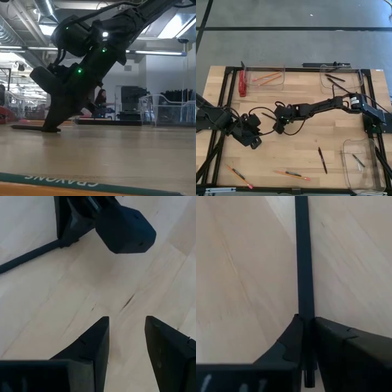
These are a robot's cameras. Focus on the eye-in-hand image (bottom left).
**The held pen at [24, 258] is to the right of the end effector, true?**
No

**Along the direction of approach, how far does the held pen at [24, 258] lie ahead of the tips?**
Estimated 14.4 cm.

